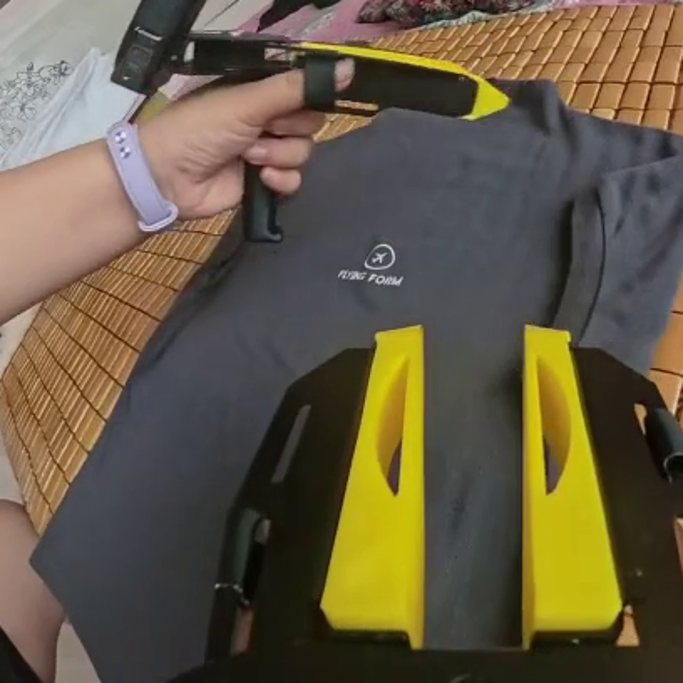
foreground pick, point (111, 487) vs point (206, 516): point (206, 516)
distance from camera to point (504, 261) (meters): 0.28
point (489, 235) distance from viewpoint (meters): 0.30
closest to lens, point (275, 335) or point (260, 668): point (260, 668)
